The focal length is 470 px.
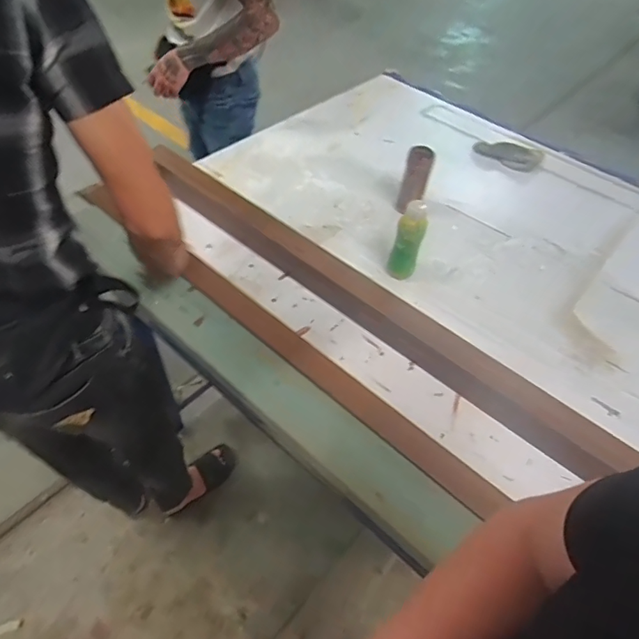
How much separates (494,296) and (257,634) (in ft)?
3.477

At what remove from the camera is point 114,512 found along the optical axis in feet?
4.625

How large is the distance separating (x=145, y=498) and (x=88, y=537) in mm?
221

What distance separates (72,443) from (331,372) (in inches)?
23.67

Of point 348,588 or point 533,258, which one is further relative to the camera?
point 348,588

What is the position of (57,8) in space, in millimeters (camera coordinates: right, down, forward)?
(-271, -321, 484)

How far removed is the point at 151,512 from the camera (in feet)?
4.522

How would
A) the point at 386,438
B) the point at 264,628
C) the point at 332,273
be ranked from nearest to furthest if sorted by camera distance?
the point at 386,438 → the point at 332,273 → the point at 264,628

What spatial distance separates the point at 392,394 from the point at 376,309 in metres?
0.157

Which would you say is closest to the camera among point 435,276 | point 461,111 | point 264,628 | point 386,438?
point 386,438

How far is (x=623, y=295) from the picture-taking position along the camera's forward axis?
103.8 centimetres

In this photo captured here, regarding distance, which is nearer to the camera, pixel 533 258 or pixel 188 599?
pixel 533 258

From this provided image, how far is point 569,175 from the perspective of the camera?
4.211 feet

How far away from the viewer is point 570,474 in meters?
0.762

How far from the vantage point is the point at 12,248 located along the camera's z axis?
0.545 metres

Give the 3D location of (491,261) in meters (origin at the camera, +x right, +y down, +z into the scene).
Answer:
(0.394, -0.134, 1.074)

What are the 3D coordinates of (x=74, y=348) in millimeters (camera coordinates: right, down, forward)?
(-353, 42, 674)

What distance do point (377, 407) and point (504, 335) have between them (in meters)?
0.341

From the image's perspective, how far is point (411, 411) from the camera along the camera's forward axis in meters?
0.811

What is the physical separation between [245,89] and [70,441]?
105.9 cm

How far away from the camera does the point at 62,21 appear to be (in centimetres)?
49.0

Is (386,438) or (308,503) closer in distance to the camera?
(386,438)

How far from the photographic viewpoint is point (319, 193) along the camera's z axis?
1190 millimetres
